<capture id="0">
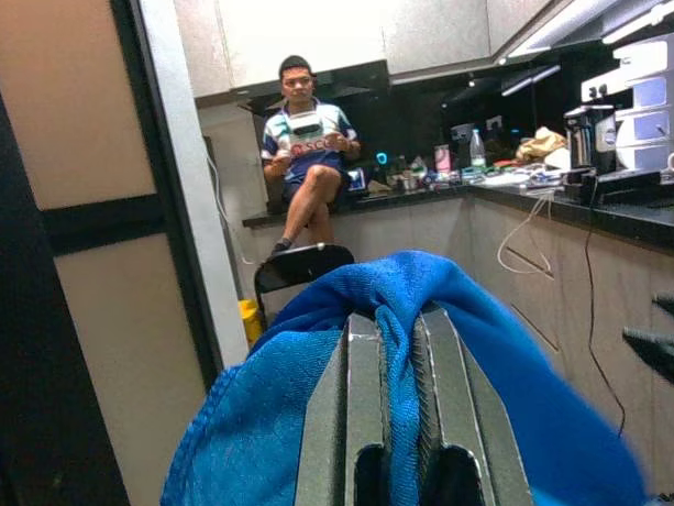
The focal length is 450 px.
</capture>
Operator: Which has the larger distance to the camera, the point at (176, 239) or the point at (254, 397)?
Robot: point at (176, 239)
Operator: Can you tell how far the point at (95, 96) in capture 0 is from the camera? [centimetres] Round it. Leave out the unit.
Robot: 94
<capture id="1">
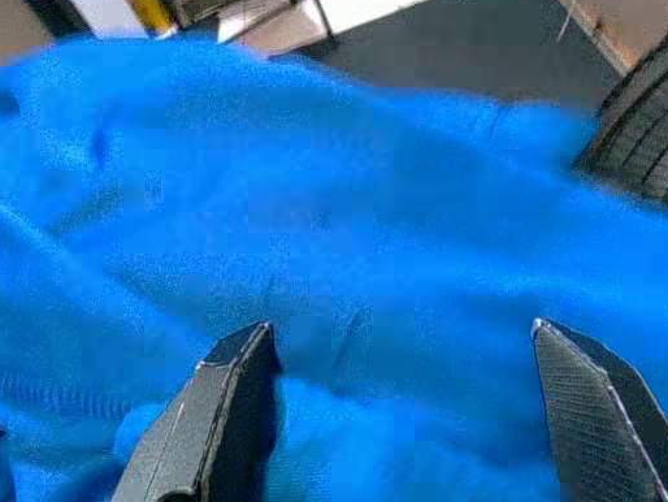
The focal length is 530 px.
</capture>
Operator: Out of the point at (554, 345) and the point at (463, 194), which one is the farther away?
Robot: point at (463, 194)
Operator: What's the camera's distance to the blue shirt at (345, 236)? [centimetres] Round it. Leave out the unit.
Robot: 12
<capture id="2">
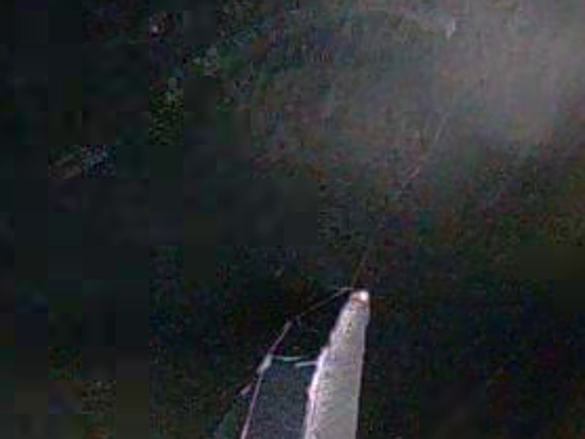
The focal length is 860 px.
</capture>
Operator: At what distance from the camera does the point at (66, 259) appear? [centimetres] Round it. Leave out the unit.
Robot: 9
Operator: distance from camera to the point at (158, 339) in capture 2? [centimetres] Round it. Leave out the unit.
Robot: 10
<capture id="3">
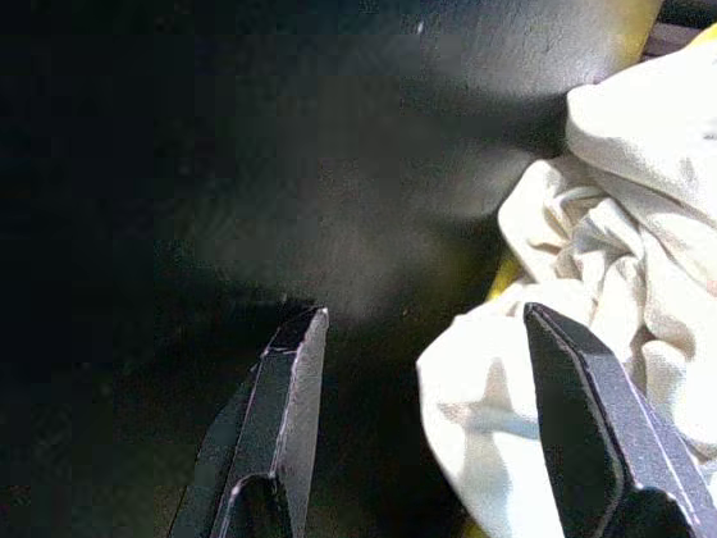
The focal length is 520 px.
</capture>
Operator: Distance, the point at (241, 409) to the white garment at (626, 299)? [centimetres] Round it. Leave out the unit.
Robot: 12
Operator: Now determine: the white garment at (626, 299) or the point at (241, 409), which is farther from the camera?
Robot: white garment at (626, 299)
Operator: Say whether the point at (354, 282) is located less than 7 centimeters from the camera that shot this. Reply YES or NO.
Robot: NO
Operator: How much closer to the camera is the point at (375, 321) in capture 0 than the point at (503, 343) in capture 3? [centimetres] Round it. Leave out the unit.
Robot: 5
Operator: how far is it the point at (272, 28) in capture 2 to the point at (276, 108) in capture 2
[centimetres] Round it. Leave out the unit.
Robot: 1
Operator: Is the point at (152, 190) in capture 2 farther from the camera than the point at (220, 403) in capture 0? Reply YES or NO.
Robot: NO
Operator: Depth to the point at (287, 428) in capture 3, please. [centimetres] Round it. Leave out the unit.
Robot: 8
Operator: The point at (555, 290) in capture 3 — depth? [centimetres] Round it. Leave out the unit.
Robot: 16
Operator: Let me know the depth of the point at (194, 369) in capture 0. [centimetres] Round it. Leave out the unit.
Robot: 111
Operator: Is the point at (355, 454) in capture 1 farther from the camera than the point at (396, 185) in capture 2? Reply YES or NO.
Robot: NO
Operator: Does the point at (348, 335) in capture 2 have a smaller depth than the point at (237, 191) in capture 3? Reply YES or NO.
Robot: NO
